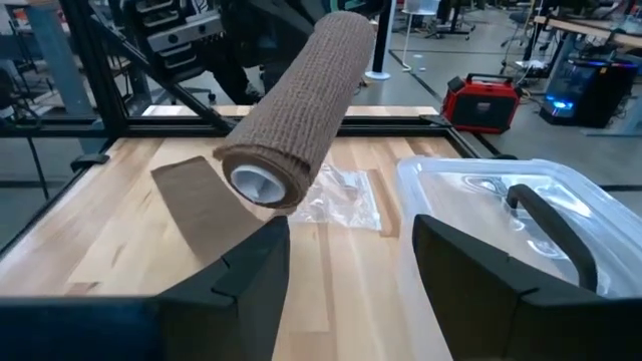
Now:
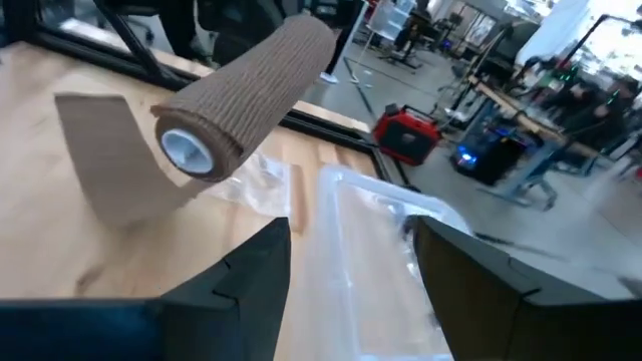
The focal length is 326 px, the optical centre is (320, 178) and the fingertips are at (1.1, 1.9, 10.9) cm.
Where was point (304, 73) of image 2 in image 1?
[349, 68]
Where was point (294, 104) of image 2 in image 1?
[349, 105]
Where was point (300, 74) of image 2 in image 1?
[345, 71]
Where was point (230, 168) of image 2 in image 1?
[302, 188]
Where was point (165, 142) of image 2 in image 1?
[235, 182]
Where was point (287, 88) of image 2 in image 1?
[336, 89]
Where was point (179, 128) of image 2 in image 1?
[243, 164]
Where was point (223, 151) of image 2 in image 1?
[289, 173]
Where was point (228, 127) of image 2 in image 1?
[287, 147]
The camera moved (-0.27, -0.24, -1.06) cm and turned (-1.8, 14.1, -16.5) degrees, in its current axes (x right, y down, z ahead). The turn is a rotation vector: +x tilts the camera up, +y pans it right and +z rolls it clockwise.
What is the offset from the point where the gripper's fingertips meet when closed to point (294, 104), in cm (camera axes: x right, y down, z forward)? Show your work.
Match in image 1: (349, 105)
Lens distortion: small, but there's too little parallax to triangulate reliably
Depth by eye: about 15.5 cm
Right of the camera = (x - centre x) * depth / focal length = (294 - 320) * 15.5 / 326 = -1.2 cm
Down from the camera = (y - centre y) * depth / focal length = (104 - 178) * 15.5 / 326 = -3.5 cm
Offset = (right, down, depth) - fingertips = (-1.2, -3.5, 15.5) - (1.1, 1.9, 10.9) = (-2.3, -5.4, 4.6) cm
Between the fingers? no
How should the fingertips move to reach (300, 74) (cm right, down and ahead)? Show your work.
Match in image 1: (345, 71)
Lens distortion: small
Without the rotation = (345, 71) rotated by (1.8, -14.1, 16.5) degrees = (297, 60)
Disparity in y = 60 - 74 = -14 px
Pixels from centre = 60 - 178 = -118 px
Depth = (focal length * move down - pixels from centre * move ahead) / disparity = (326 * (-0.24) - (-118) * (-1.06)) / (-14) = (-78.24 - 125.08) / (-14) = -203.32 / (-14) = 14.5 cm
Right of the camera = (x - centre x) * depth / focal length = (300 - 320) * 14.5 / 326 = -0.9 cm
Down from the camera = (y - centre y) * depth / focal length = (74 - 178) * 14.5 / 326 = -4.6 cm
Offset = (right, down, depth) - fingertips = (-0.9, -4.6, 14.5) - (1.1, 1.9, 10.9) = (-2.0, -6.5, 3.6) cm
Between the fingers? no
